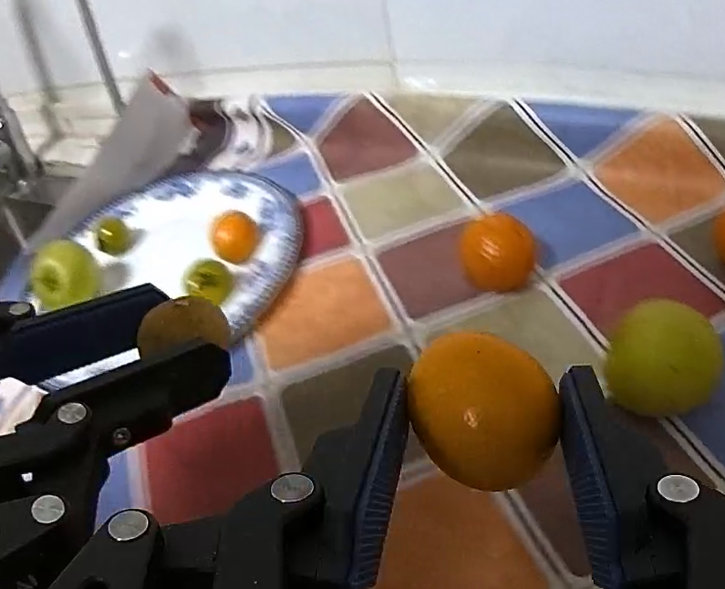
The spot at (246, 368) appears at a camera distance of 293 mm.
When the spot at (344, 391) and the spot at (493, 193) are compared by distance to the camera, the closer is the spot at (344, 391).
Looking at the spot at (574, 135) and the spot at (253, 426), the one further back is the spot at (574, 135).
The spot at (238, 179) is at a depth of 422 mm.
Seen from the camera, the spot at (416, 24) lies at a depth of 375 mm.
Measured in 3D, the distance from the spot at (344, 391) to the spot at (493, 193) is 171 mm.
